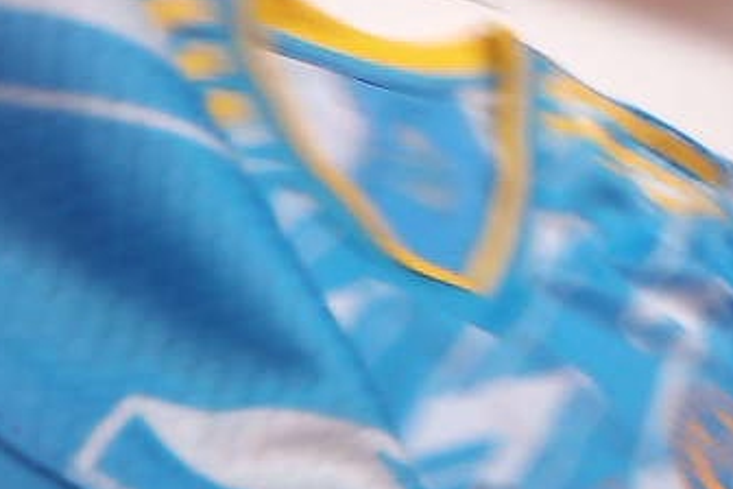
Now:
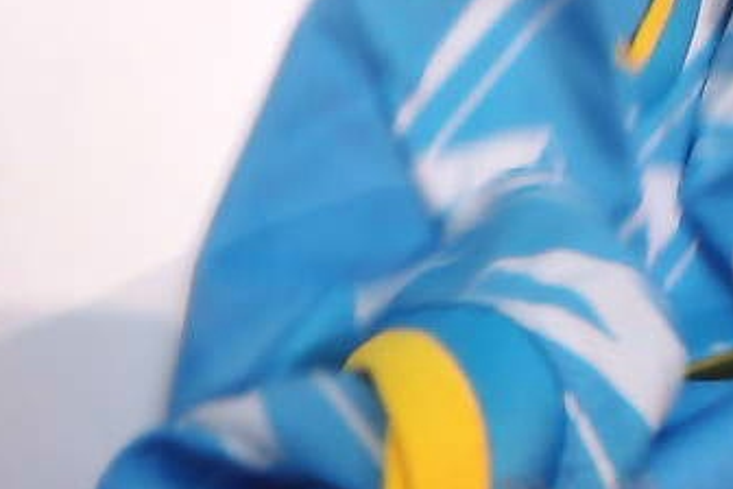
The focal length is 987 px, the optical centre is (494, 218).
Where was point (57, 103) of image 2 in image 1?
out of view
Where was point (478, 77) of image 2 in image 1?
out of view
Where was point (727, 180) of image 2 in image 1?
out of view
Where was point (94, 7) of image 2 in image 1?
out of view
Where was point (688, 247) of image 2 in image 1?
out of view
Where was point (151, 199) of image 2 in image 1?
out of view
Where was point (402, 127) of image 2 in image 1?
out of view
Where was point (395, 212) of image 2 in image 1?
out of view
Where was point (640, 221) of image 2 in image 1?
out of view
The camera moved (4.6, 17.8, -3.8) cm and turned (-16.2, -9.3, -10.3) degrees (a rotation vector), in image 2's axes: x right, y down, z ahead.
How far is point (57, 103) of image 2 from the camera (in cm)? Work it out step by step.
In image 1: out of view, so can't triangulate
Depth by eye ~ 21.7 cm
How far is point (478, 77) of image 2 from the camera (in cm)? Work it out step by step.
In image 1: out of view, so can't triangulate
Depth by eye ~ 27.5 cm
